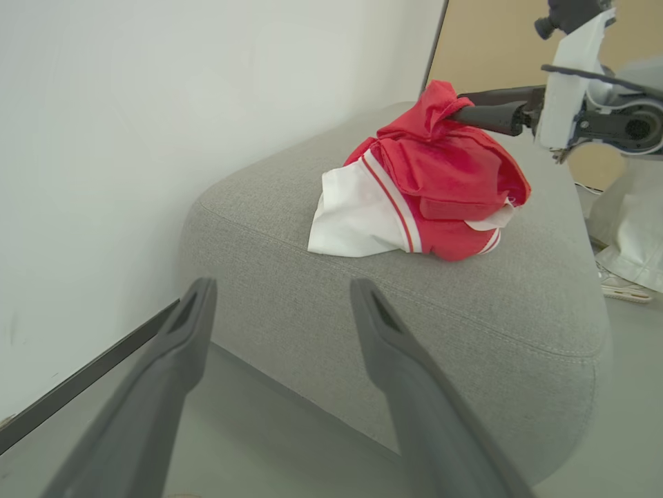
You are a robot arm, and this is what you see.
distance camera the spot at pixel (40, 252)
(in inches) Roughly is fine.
15 inches

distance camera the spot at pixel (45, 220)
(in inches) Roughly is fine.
14 inches

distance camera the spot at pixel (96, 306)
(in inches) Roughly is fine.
19 inches

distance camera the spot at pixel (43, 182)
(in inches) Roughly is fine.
14 inches

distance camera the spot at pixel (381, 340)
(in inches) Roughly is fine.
3 inches

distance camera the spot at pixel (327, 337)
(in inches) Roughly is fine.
15 inches

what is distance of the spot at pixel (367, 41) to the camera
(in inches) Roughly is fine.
37 inches

